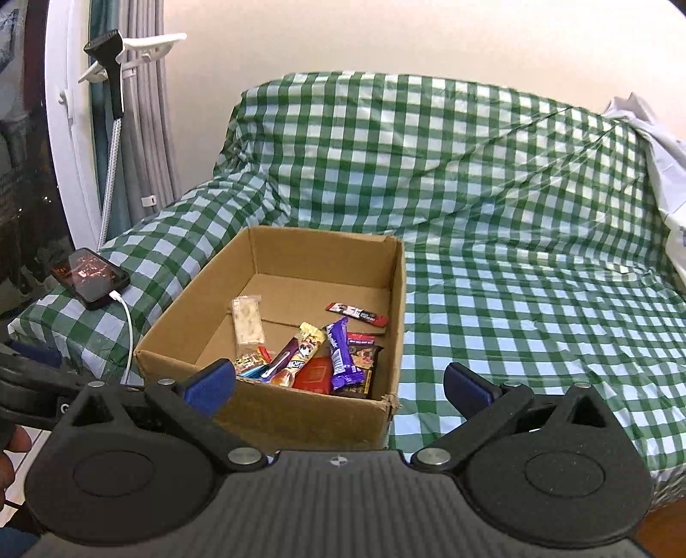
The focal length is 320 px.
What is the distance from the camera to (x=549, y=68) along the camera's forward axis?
63.9 cm

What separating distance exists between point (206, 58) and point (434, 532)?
1195 mm

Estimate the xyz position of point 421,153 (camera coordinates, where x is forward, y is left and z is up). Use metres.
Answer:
(0.716, -0.198, 0.325)

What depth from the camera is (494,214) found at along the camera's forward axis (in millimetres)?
722

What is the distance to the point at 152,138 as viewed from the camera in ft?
2.830

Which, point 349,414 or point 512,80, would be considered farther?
point 512,80

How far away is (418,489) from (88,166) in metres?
1.239

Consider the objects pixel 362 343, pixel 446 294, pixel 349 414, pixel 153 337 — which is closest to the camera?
pixel 349 414

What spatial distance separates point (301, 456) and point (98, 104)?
1.110m

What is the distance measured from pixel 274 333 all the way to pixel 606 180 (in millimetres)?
937

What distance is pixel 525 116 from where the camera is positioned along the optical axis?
637mm

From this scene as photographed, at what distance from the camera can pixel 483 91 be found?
64.2 centimetres

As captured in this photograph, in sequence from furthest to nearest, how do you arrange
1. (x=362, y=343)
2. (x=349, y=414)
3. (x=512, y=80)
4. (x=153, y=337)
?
(x=512, y=80) > (x=362, y=343) > (x=153, y=337) > (x=349, y=414)

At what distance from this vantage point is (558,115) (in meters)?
0.616

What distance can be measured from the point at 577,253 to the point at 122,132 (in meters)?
1.302

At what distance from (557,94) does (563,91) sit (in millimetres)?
31

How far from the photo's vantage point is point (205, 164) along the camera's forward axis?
101.4 centimetres

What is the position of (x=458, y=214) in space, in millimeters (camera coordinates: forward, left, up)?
(733, -291, 177)

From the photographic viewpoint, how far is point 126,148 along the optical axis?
2.339 ft

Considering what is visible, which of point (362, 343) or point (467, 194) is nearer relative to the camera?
point (362, 343)

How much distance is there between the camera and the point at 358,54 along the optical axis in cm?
74.4

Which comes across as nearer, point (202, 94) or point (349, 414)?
point (349, 414)

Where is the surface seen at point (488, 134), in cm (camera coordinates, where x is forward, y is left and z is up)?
(67.0, -37.0, 37.8)
